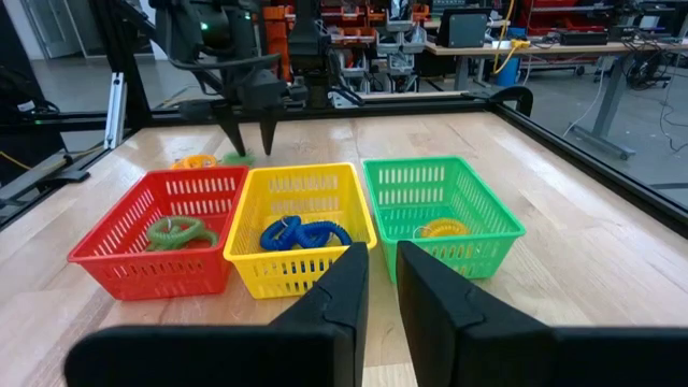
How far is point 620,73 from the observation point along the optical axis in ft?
7.977

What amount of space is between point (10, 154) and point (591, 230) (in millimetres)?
3089

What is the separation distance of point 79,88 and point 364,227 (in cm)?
426.6

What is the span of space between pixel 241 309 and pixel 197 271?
0.148 feet

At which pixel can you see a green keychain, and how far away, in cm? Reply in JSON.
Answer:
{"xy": [178, 232], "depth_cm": 33.3}

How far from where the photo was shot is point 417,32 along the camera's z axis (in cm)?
207.4

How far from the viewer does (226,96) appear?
44.6 cm

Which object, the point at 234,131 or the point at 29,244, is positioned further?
the point at 234,131

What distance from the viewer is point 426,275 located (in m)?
0.079

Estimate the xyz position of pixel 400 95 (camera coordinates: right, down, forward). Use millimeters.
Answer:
(117, -224, 768)

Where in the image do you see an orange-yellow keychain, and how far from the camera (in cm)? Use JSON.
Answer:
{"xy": [441, 228], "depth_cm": 32.9}

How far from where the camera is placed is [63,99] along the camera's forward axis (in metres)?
3.097

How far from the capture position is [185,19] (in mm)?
368

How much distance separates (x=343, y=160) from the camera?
51.8 centimetres

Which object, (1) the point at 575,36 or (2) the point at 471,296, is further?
(1) the point at 575,36

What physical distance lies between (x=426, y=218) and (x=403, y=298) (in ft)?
0.978

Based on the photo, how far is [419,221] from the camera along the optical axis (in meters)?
0.375

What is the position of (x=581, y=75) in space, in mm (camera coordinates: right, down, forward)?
(3083, -1595, 4558)

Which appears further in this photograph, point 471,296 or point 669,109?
point 669,109
